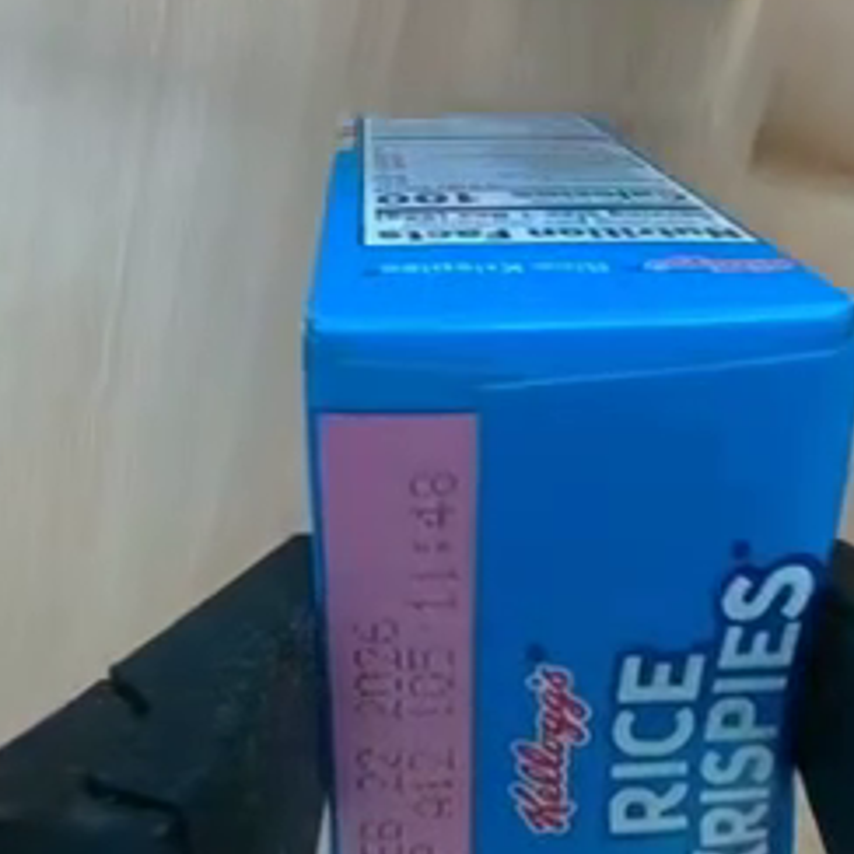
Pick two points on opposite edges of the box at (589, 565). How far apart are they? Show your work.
Physical size ≈ 4.0 cm
Edge pixels: (320, 565), (824, 565)
Size in the image = 824 − 320 = 504 px
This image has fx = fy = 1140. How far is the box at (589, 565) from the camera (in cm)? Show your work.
Distance from the camera = focal length × physical size / size in the image = 1140 × 4.0 / 504 = 9.0 cm
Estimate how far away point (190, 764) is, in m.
0.06
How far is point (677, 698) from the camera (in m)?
0.10
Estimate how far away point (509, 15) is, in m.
0.21
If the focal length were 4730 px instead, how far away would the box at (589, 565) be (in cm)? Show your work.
Distance from the camera = focal length × physical size / size in the image = 4730 × 4.0 / 504 = 37.5 cm
